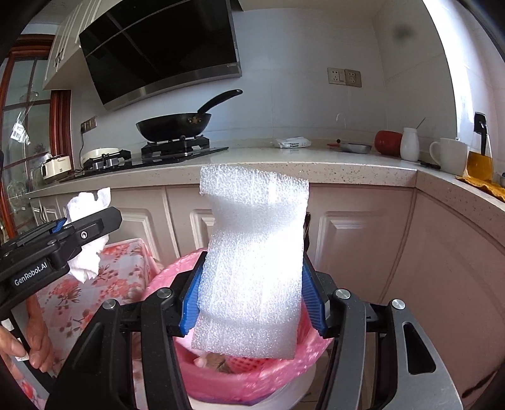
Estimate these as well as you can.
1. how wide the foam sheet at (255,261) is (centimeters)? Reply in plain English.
Roughly 4.9 cm.
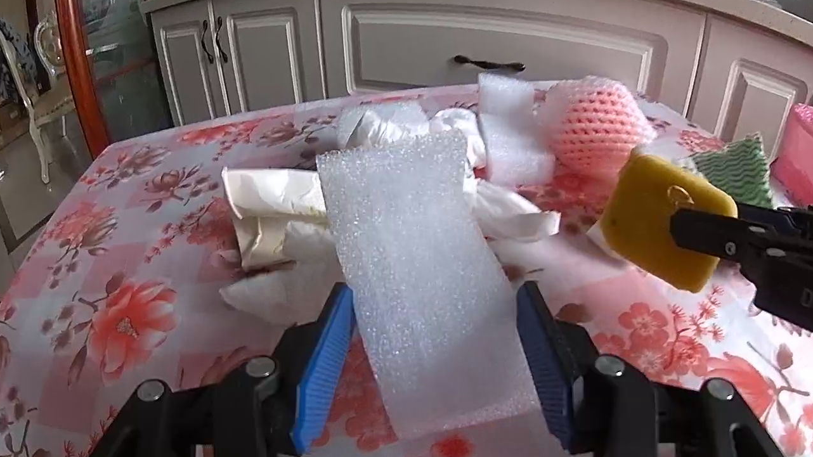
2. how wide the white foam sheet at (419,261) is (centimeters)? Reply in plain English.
Roughly 5.0 cm.
